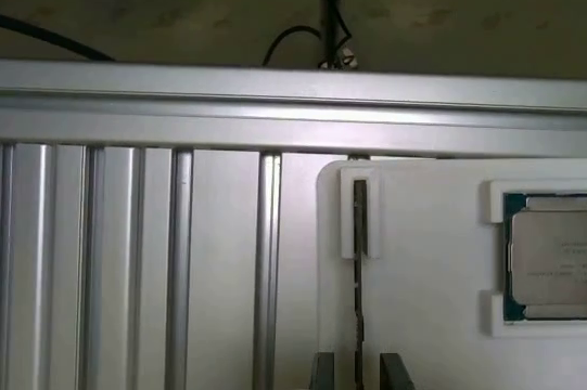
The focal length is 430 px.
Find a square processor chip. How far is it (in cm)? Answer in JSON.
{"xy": [558, 234], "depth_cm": 17.0}
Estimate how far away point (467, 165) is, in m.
0.18
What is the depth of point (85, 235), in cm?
19.2
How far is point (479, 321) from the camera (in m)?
0.18
